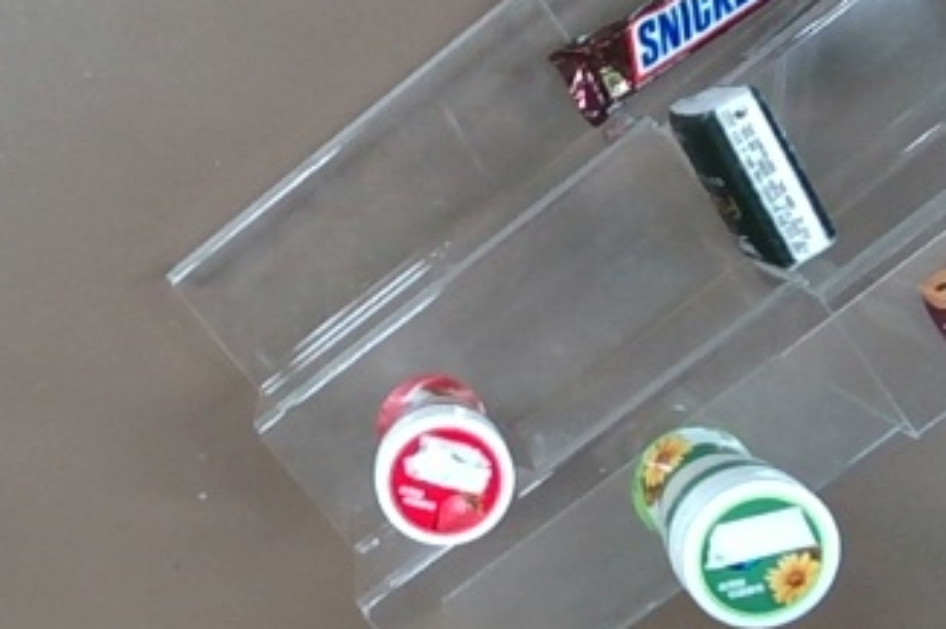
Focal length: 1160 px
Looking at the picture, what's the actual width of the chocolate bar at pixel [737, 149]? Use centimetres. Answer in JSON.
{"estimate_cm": 3.6}

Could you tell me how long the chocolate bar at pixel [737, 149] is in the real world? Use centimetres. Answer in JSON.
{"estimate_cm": 7.6}

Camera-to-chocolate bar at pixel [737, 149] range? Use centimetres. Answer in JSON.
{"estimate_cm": 43.1}

